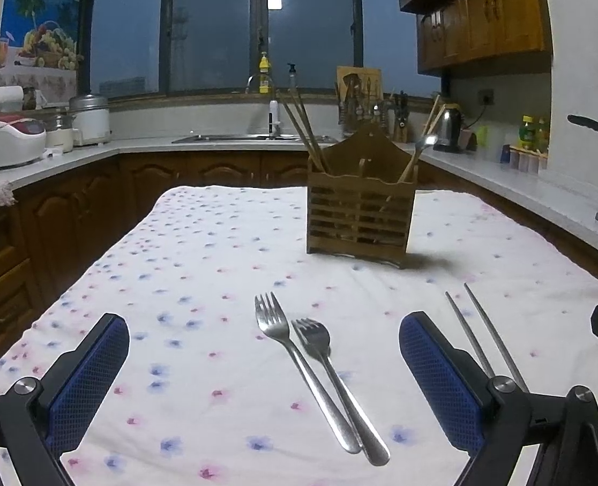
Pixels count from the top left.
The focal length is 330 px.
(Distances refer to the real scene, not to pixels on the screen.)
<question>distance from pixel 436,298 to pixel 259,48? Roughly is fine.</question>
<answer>around 2059 millimetres</answer>
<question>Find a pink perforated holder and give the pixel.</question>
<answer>no pink perforated holder in this image</answer>
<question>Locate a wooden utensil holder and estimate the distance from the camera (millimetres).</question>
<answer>359,210, 436 millimetres</answer>
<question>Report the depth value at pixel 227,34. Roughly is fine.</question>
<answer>around 1841 millimetres</answer>
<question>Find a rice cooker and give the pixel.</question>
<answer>8,143</answer>
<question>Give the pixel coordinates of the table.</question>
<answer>206,260</answer>
